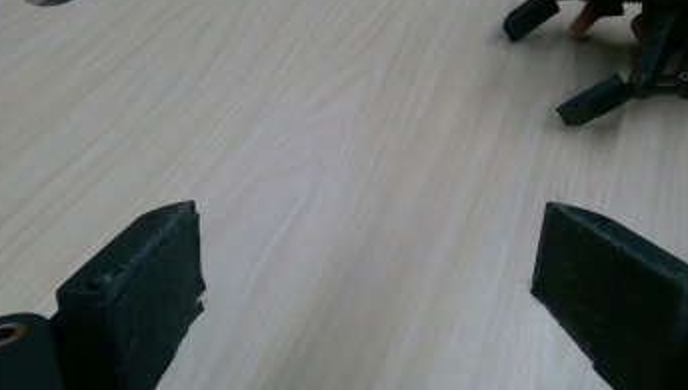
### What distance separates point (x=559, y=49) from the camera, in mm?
About 356 mm.

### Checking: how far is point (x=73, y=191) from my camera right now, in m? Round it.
About 0.25 m.

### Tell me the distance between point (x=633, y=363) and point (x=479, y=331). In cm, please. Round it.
About 16 cm.

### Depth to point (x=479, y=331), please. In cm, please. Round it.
About 22 cm.

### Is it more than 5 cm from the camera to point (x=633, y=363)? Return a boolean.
True

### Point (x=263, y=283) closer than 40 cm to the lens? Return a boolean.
True

